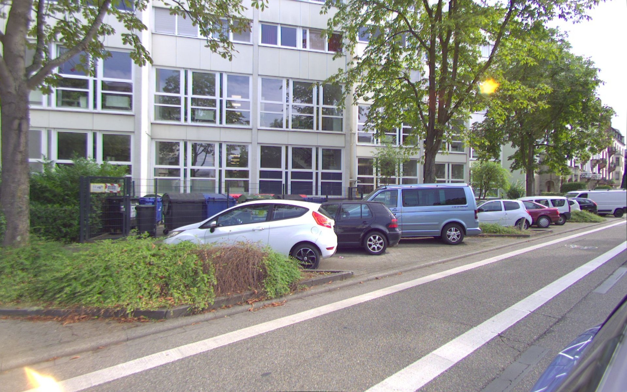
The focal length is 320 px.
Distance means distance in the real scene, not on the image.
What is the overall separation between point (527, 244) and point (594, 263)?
3.19 meters

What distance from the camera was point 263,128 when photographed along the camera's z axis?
1812 centimetres

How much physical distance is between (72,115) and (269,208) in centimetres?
1297

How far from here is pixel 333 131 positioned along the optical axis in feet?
62.2

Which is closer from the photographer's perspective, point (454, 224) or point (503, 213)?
point (454, 224)

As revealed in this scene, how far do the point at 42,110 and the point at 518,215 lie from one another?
857 inches

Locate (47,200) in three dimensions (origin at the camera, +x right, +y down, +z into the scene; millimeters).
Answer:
(-7840, 244, 9694)

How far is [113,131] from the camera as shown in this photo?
14985 mm

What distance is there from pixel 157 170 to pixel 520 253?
16.3 metres

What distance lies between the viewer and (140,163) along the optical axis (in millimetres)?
15149

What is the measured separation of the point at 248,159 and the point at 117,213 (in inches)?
306

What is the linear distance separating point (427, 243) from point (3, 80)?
10.7 metres

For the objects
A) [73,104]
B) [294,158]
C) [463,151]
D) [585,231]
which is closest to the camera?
[585,231]

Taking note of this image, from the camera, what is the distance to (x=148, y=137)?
16480 mm

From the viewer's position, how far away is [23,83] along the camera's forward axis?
17.5 feet

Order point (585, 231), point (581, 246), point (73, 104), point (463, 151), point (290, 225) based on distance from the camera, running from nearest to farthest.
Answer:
point (290, 225) → point (581, 246) → point (585, 231) → point (73, 104) → point (463, 151)

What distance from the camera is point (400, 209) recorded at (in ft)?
35.0

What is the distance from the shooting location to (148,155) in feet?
54.1

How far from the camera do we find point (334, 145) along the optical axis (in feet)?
62.9

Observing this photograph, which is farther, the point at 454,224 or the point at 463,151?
the point at 463,151

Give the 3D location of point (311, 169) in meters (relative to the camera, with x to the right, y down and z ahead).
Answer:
(0.13, -1.29, 18.83)

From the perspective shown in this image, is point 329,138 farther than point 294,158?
No

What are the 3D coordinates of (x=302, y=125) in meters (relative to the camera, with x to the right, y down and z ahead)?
(-0.41, -4.14, 20.78)
